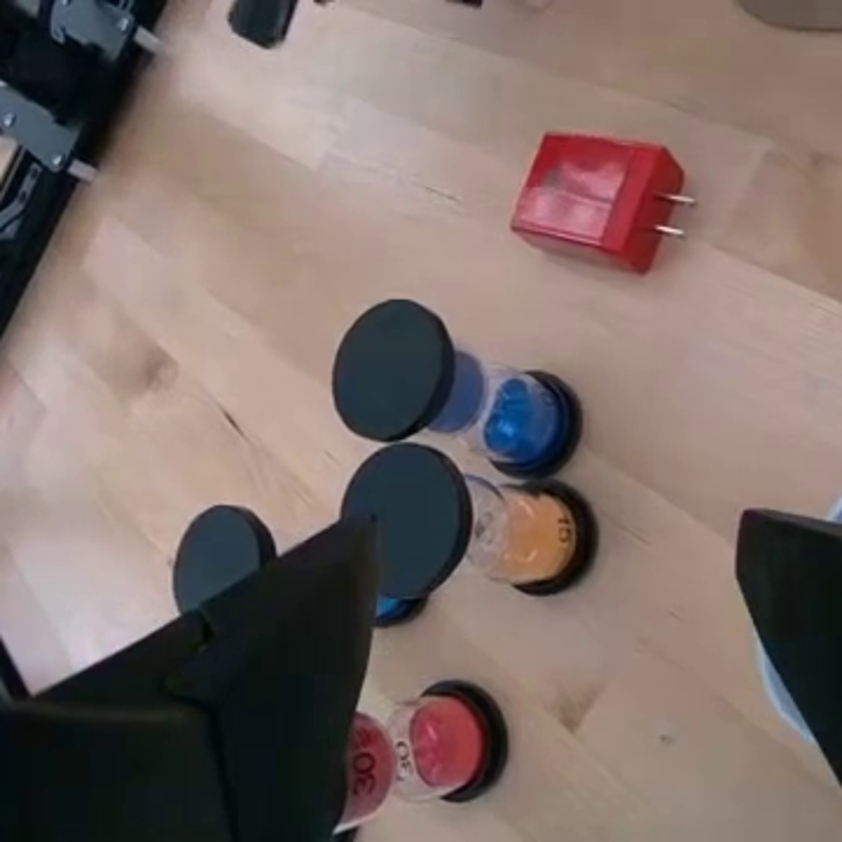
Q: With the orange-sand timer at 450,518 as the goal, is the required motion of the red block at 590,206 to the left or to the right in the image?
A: left
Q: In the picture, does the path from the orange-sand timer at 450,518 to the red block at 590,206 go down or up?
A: up
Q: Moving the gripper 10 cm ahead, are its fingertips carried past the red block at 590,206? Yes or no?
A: no
